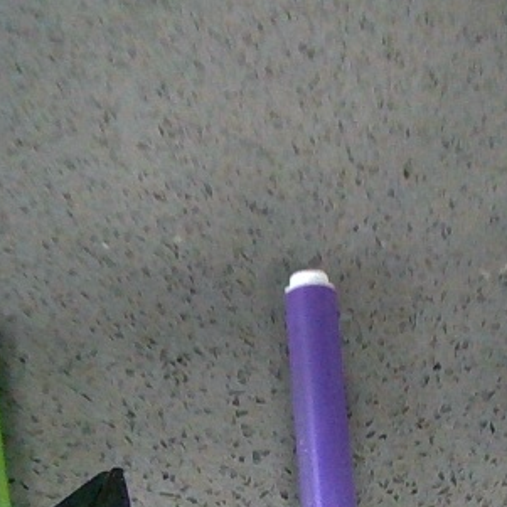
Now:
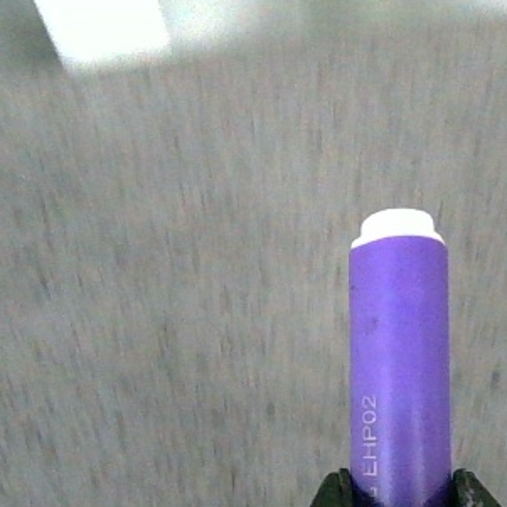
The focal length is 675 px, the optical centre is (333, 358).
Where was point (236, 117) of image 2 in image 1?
out of view
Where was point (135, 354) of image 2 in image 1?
[77, 134]
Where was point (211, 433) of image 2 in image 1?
[154, 208]
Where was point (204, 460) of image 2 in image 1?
[149, 231]
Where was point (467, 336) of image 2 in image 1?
[384, 131]
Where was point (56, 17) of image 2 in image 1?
out of view
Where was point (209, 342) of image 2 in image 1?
[148, 126]
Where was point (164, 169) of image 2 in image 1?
out of view
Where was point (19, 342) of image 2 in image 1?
out of view
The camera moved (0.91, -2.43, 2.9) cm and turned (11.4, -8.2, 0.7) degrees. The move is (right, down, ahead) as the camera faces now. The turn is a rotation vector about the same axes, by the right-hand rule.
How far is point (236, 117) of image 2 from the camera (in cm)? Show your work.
In image 1: out of view, so can't triangulate
Estimated depth ≈ 23.5 cm
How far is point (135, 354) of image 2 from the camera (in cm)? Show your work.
In image 1: (77, 134)
Lens distortion: small
With the camera's turn undone = (77, 134) rotated by (-11.4, 8.2, -0.7) degrees = (189, 284)
Disparity in y = 284 - 354 = -70 px
Pixels from centre = 284 - 358 = -74 px
Depth = (focal length × move down - pixels from centre × move ahead) / disparity = (675 × (-2.43) - (-74) × 2.9) / (-70) = (-1640.25 - (-214.6)) / (-70) = -1425.65 / (-70) = 20.4 cm
